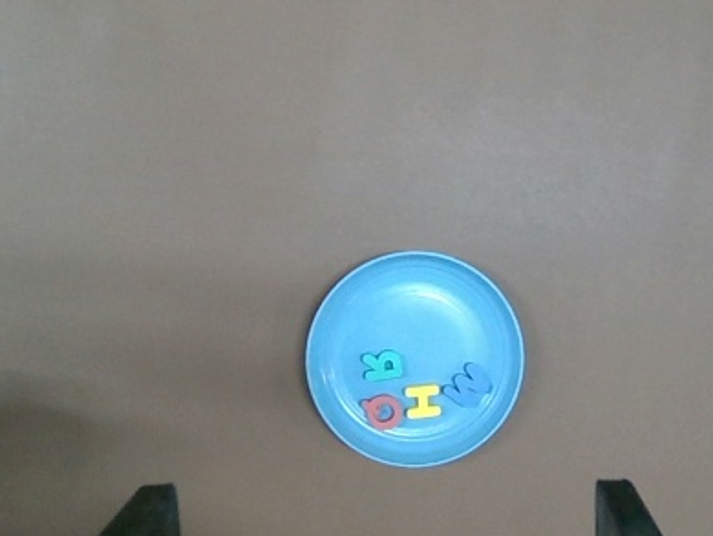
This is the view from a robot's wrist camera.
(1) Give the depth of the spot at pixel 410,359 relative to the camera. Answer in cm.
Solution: I'd say 66.1 cm.
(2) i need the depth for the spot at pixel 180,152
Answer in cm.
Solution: I'd estimate 66.7 cm.
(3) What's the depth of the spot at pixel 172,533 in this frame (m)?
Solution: I'd say 0.153 m.
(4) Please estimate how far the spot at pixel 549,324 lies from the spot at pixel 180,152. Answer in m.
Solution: Just about 0.379 m.
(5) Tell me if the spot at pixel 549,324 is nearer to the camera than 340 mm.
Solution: No.
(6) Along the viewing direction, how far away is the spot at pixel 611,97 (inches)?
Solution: Depth: 25.2 in.
